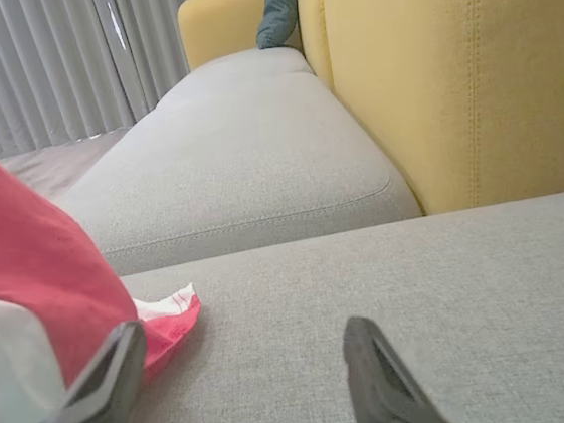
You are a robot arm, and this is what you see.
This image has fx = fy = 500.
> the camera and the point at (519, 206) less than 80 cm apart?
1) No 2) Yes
2) Yes
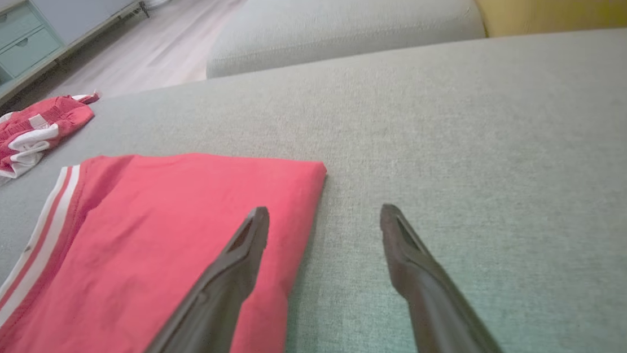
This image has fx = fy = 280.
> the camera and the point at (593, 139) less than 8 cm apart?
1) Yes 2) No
2) No
